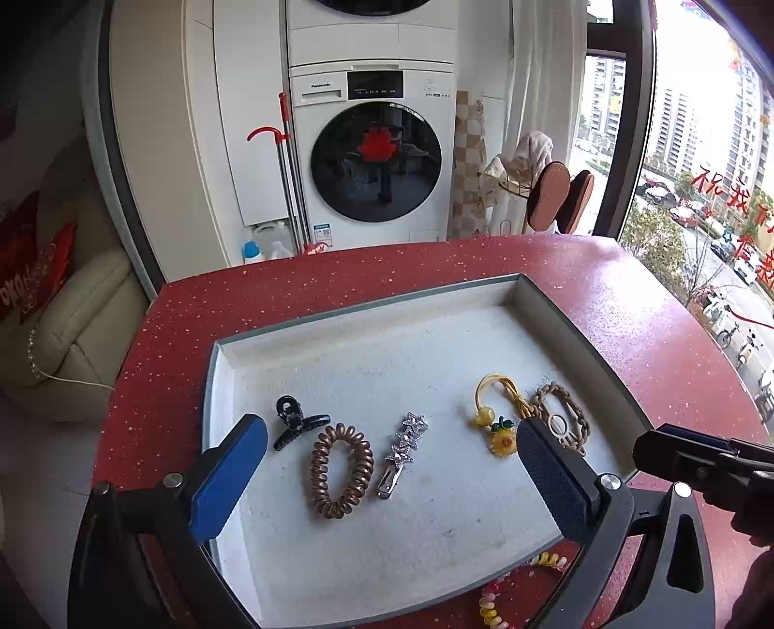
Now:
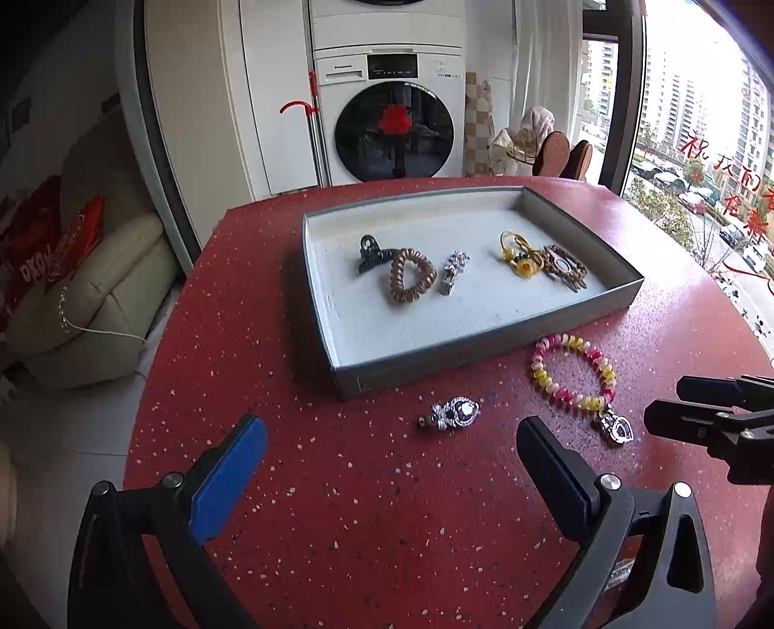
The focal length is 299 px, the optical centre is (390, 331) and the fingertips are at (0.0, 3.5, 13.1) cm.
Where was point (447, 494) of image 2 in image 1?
out of view
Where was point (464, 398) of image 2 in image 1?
out of view
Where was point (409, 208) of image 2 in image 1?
[358, 323]
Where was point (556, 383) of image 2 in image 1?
[505, 620]
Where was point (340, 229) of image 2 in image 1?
[265, 356]
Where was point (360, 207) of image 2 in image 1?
[290, 327]
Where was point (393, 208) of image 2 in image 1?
[334, 325]
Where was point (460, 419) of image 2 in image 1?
out of view
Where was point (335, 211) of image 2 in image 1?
[256, 335]
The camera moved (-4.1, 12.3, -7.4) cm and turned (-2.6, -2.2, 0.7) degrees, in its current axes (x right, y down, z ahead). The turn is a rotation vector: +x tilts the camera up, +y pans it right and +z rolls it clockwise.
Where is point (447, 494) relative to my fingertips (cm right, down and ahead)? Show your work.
In image 1: out of view, so can't triangulate
Depth by eye ~ 14.2 cm
Right of the camera ~ 3.0 cm
Down from the camera ~ 8.8 cm
Offset = (right, down, depth) - fingertips = (3.0, 8.8, 14.2) - (0.0, 3.5, 13.1) = (3.0, 5.3, 1.1) cm
Would closing now pinch that exact spot? no
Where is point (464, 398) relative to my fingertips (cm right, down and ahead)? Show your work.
In image 1: out of view, so can't triangulate
Depth by eye ~ 17.3 cm
Right of the camera ~ 4.4 cm
Down from the camera ~ 4.1 cm
Offset = (right, down, depth) - fingertips = (4.4, 4.1, 17.3) - (0.0, 3.5, 13.1) = (4.4, 0.6, 4.2) cm
Would closing now pinch that exact spot? no
